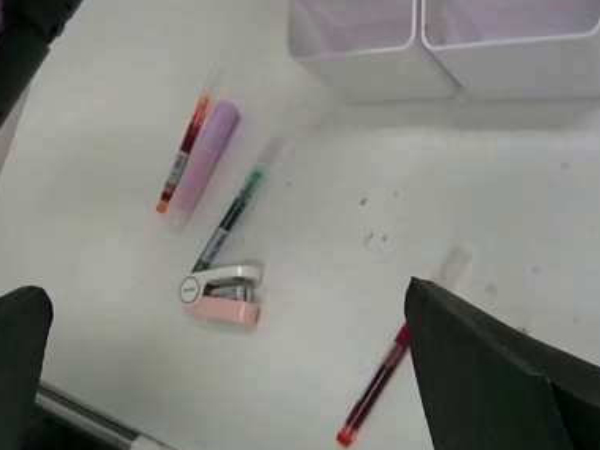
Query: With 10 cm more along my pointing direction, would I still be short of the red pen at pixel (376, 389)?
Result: No
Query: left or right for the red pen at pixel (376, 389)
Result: Right
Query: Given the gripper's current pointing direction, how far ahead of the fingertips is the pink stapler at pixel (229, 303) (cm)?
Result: 16.0 cm
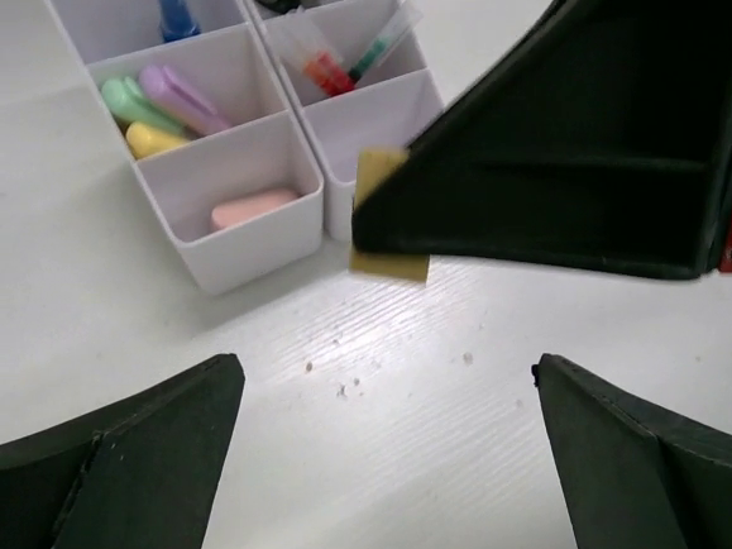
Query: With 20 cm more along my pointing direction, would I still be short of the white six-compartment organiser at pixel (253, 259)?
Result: No
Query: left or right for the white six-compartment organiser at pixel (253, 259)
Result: Left
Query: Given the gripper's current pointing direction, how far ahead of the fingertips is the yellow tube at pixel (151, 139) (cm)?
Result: 16.2 cm
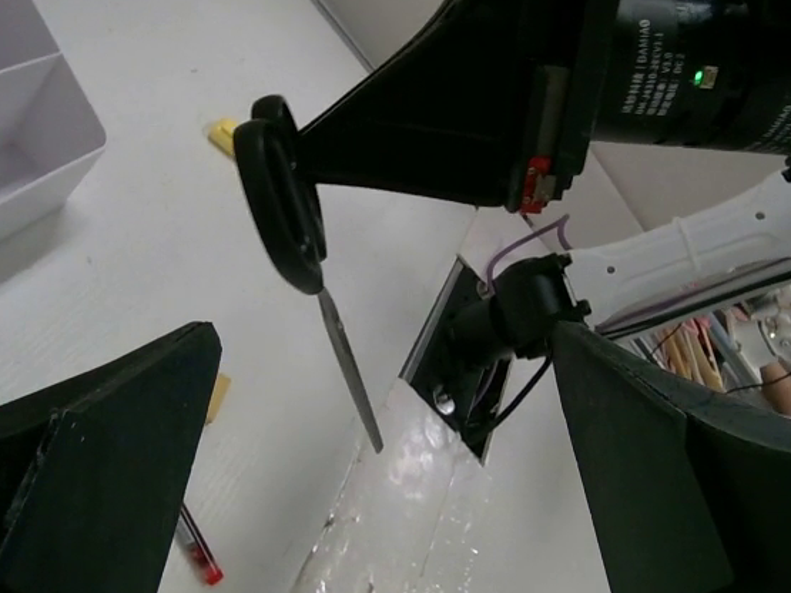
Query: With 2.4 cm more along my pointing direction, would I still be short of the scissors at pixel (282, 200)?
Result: Yes
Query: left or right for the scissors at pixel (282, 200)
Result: Left
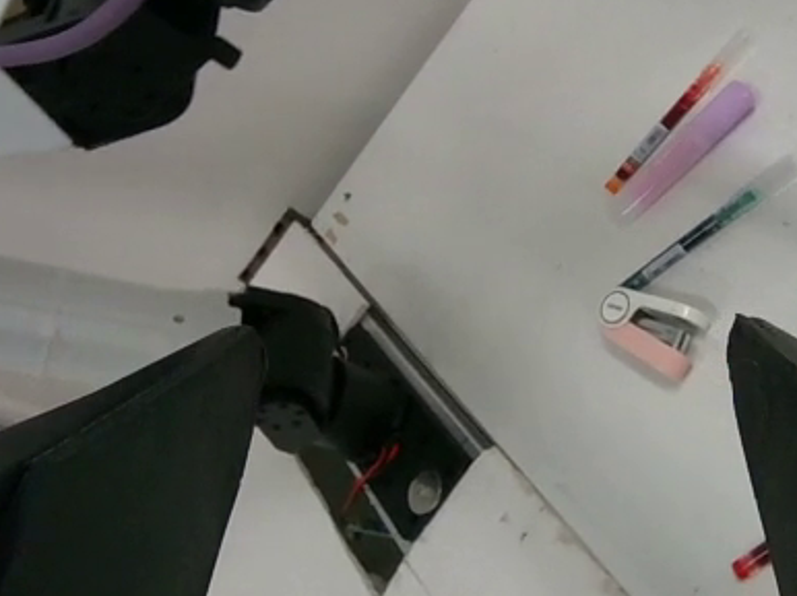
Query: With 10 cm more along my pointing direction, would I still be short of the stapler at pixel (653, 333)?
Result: Yes
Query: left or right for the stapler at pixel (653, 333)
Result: Right
